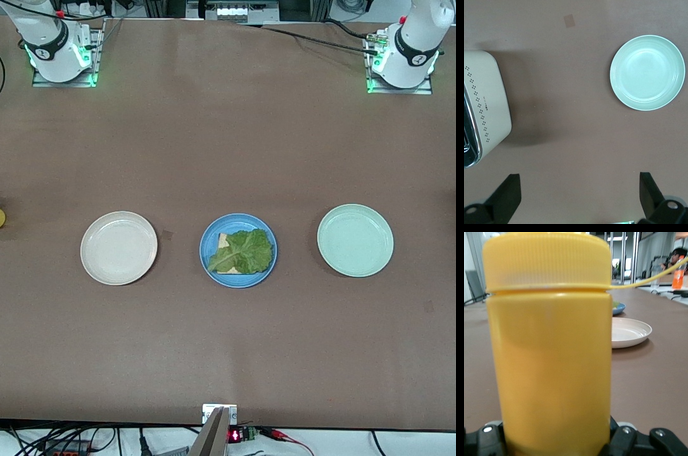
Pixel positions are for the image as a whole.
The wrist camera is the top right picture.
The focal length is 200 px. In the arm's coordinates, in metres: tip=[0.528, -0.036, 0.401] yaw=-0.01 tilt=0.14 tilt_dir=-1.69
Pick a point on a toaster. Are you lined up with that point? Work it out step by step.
Toaster: pixel (483, 115)
Spot straight below the gripper: (592, 90)
Error right in the picture: about -0.231 m
Error up in the picture: about -0.023 m
Picture right, in the arm's axes = (cos(yaw), sin(yaw)) = (cos(-0.01), sin(-0.01)) = (1.000, -0.010)
Picture up, in the arm's axes = (-sin(yaw), cos(yaw)) = (0.010, 1.000)
Move = error right * picture right + error up * picture up = -0.231 * (1.000, -0.010) + (-0.023) * (0.010, 1.000) = (-0.231, -0.021) m
Goal = tip + move = (0.528, -0.036) + (-0.231, -0.021) = (0.297, -0.057) m
Length of the move = sqrt((-0.231)^2 + (-0.021)^2) = 0.232 m
Lined up (within 0.02 m)? 0.232 >= 0.02, so no
